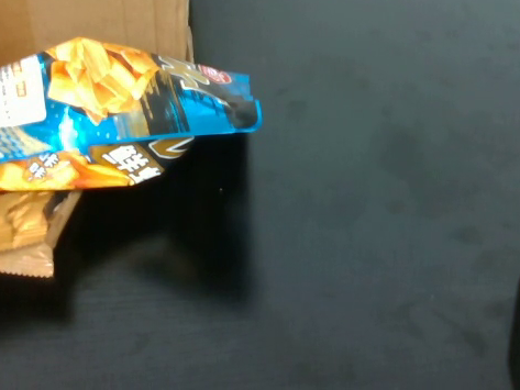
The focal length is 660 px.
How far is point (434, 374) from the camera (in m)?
0.336
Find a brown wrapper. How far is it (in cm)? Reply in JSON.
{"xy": [4, 233], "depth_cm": 34.7}
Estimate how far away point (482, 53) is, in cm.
54.5
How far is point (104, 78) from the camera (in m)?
0.363
